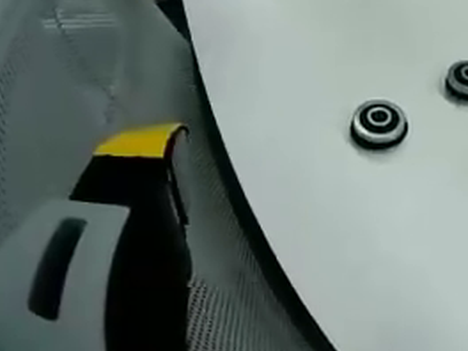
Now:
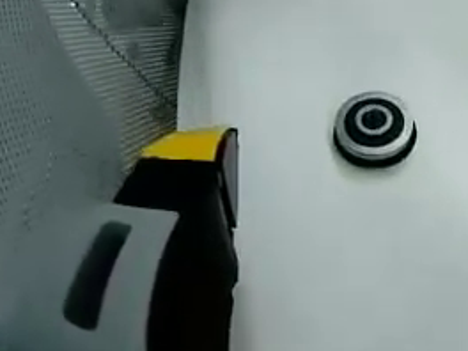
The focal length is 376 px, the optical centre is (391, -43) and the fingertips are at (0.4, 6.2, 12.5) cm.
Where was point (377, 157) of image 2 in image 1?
[384, 140]
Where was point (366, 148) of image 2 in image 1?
[376, 134]
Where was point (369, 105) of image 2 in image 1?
[374, 108]
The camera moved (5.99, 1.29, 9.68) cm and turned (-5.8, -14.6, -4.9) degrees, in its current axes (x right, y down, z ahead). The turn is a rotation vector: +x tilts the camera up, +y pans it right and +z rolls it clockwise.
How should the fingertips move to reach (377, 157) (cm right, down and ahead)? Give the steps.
Same point in image 1: (384, 140)
Lens distortion: significant, but it mostly cancels in the depth
Without the rotation = (384, 140) rotated by (5.8, 14.6, 4.9) degrees = (466, 101)
Shift in x = 466 - 377 = 89 px
Pixels from centre = 466 - 391 = 75 px
Depth = (focal length × move right - pixels from centre × move ahead) / shift = (376 × 5.99 - 75 × 9.68) / 89 = (2252.24 - 726) / 89 = 1526.24 / 89 = 17.1 cm
Right of the camera ≈ -0.7 cm
Down from the camera ≈ 10.1 cm
From the fingertips = (right, down, depth) - fingertips = (-0.7, 10.1, 17.1) - (0.4, 6.2, 12.5) = (-1.1, 3.9, 4.6) cm
Between the fingers? no
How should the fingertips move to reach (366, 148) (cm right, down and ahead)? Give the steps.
Same point in image 1: (376, 134)
Lens distortion: significant, but it mostly cancels in the depth
Without the rotation = (376, 134) rotated by (5.8, 14.6, 4.9) degrees = (458, 94)
Shift in x = 458 - 366 = 92 px
Pixels from centre = 458 - 391 = 67 px
Depth = (focal length × move right - pixels from centre × move ahead) / shift = (376 × 5.99 - 67 × 9.68) / 92 = (2252.24 - 648.56) / 92 = 1603.68 / 92 = 17.4 cm
Right of the camera ≈ -1.3 cm
Down from the camera ≈ 9.8 cm
From the fingertips = (right, down, depth) - fingertips = (-1.3, 9.8, 17.4) - (0.4, 6.2, 12.5) = (-1.7, 3.6, 4.9) cm
Between the fingers? no
